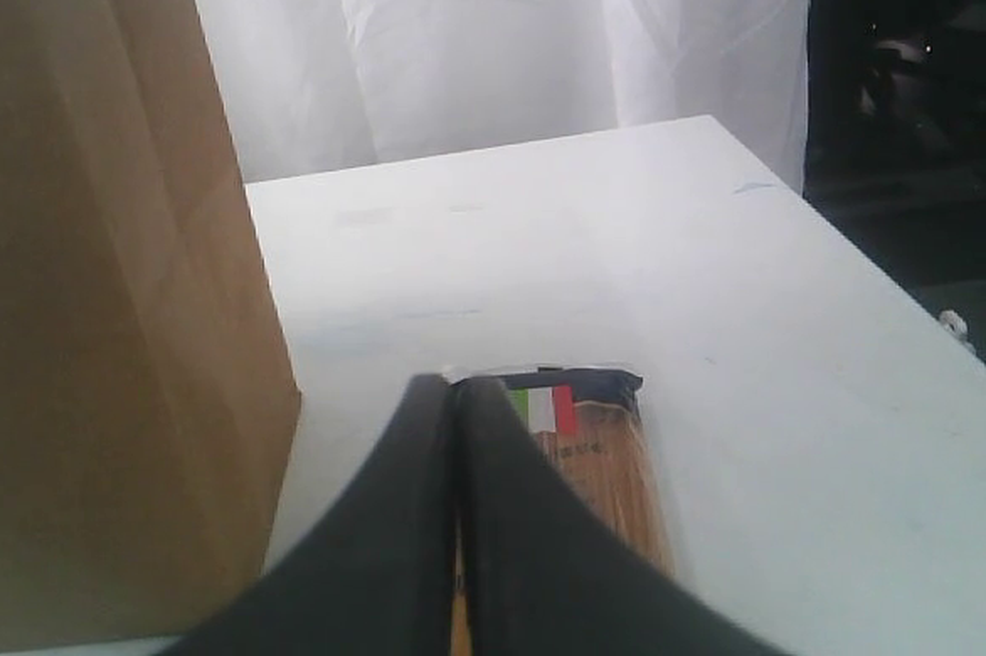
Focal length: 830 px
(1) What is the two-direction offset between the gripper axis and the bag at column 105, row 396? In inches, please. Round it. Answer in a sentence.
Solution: Move the gripper 4 inches to the left and 3 inches down.
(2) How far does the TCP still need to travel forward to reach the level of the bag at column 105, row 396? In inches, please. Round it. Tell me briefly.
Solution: 5 inches in the pointing direction.
